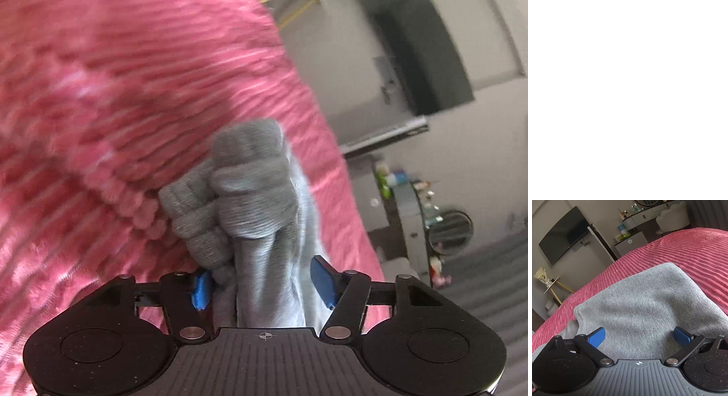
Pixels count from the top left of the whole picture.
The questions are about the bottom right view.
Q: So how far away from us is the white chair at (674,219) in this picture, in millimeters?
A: 1017 mm
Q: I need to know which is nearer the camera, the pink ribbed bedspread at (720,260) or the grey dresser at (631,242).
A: The pink ribbed bedspread
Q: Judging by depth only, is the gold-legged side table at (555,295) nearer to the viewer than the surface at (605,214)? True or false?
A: False
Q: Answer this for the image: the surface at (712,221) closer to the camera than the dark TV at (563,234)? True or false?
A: True
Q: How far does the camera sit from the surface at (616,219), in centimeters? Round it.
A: 140 cm
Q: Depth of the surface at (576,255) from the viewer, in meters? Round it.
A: 1.66 m
